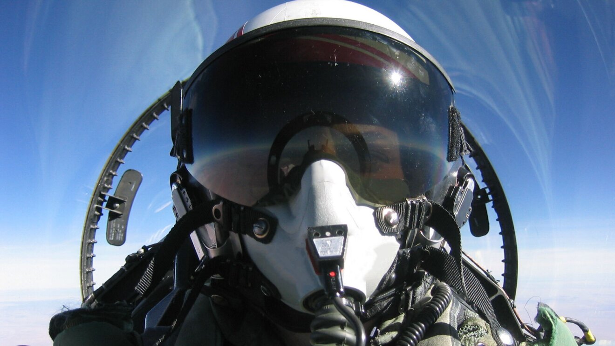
Prompt: How much distance separates the camera from the tinted visor seen at <319, 117>?
A: 145 millimetres
B: 459 millimetres
C: 258 millimetres
D: 818 millimetres
Response: B

